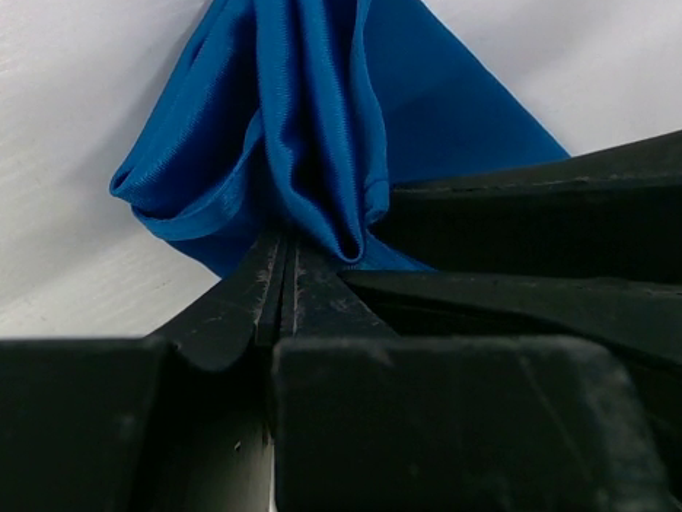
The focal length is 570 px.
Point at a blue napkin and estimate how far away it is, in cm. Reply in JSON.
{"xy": [319, 91], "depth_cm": 13.3}
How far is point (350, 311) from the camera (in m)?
0.088
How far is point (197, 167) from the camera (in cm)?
14.2
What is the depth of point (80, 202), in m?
0.158
